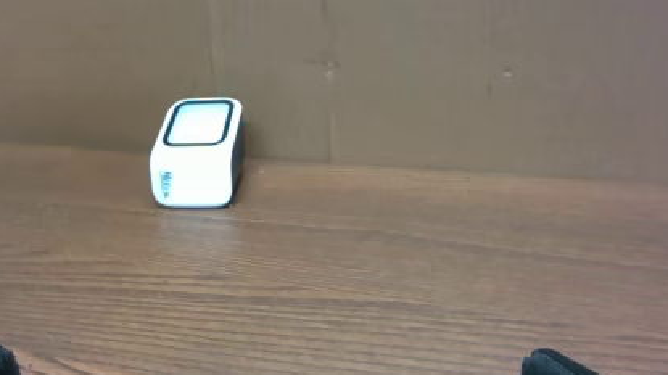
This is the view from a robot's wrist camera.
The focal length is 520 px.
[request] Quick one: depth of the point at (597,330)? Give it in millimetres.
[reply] 385mm
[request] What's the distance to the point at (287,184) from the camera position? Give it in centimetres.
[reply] 61.1cm
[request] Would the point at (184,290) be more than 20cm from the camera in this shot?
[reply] yes
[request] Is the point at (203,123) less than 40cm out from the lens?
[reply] no
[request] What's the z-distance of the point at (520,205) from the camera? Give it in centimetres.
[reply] 55.5cm
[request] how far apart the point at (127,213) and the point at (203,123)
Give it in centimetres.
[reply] 13.1cm
